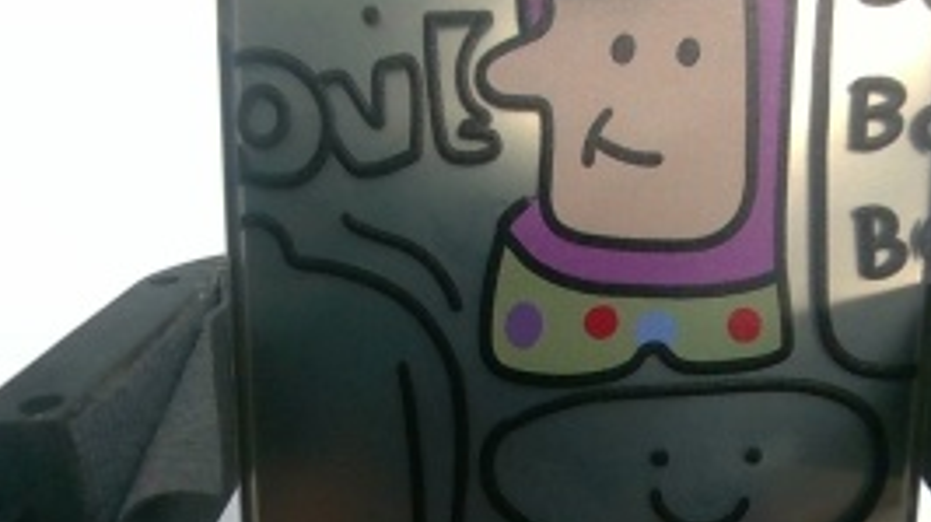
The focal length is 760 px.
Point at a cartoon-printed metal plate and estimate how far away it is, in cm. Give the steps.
Location: (586, 173)
Edges: (239, 346), (915, 346)
Size in pixels = 915 − 239 = 676 px
Real size ≈ 7.1 cm
Depth = focal length × real size / size in pixels = 760 × 7.1 / 676 = 8.0 cm
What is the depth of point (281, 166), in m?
0.075
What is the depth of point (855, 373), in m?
0.081
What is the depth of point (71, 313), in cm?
15.1
